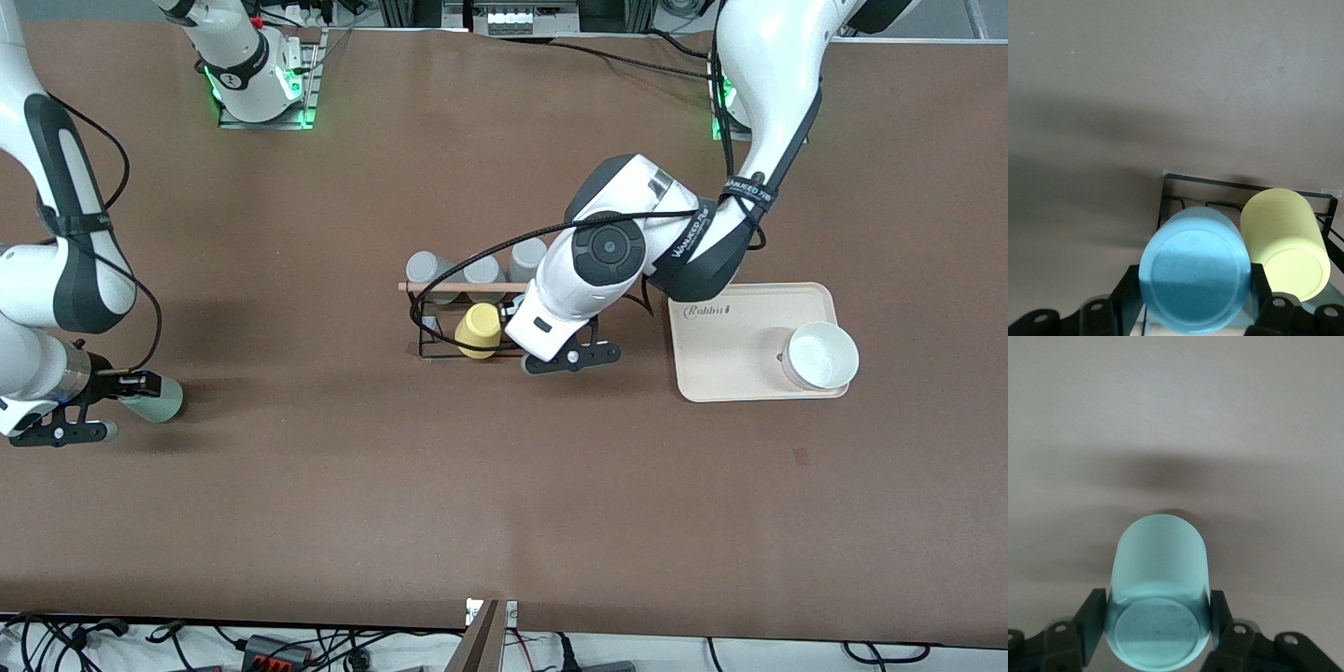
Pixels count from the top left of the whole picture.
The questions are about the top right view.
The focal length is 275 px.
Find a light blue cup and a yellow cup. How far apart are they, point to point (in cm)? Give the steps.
Light blue cup: at (1196, 279), depth ≈ 13.8 cm
Yellow cup: at (1286, 240), depth ≈ 19.1 cm
Offset across the image ≈ 6.0 cm
Depth offset = 19.1 − 13.8 = 5.3 cm
Straight-line distance = √(offset across the image² + depth offset²) = √(6.0² + 5.3²) = 8.0 cm
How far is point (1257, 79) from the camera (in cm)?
31.8
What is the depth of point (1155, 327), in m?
0.193
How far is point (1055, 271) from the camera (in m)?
0.353
